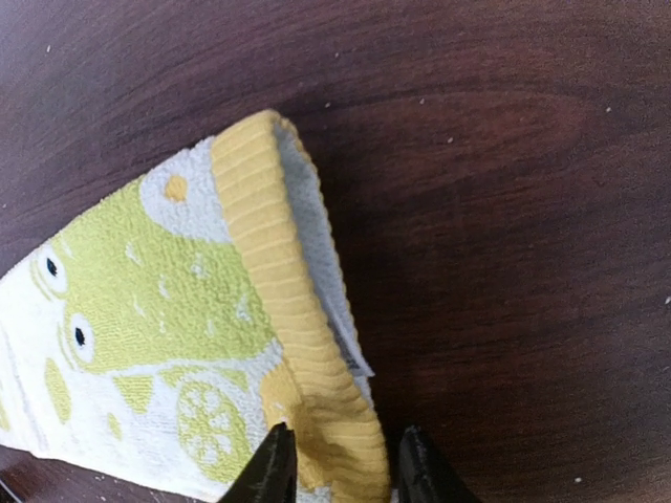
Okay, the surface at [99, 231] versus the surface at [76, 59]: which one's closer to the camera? The surface at [99, 231]
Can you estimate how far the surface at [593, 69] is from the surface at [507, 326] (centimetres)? 7.6 cm
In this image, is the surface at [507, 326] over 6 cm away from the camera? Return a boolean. True
